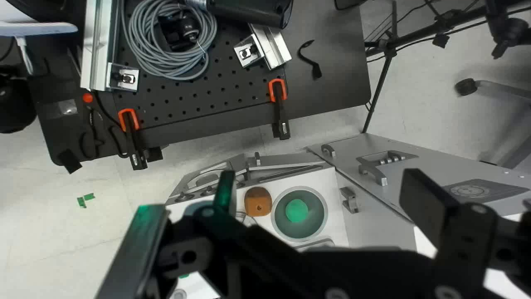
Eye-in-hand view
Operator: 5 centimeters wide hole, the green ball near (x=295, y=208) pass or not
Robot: no
